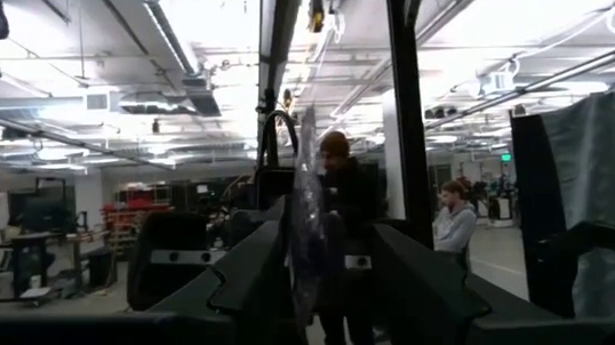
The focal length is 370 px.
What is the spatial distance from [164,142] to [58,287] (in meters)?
2.39

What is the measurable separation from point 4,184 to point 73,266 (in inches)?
59.29

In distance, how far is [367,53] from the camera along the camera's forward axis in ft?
14.40

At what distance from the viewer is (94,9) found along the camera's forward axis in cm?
321.2

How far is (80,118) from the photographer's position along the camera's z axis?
5.18m

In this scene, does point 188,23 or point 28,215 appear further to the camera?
point 28,215

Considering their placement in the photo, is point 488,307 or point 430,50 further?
point 430,50

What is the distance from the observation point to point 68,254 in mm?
5003

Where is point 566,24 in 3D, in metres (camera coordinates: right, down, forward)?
(2.725, -1.558, 3.937)

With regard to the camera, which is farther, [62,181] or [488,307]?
[62,181]

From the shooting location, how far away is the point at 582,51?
4.46 meters

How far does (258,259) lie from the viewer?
78mm

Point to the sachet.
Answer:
[306,226]

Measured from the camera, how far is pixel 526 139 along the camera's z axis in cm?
270.9

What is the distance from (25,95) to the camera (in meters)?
4.49

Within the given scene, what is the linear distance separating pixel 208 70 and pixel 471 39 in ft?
9.74

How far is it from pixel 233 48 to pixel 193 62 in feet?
1.54

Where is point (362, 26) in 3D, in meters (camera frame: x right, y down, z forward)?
(0.565, -1.489, 3.810)
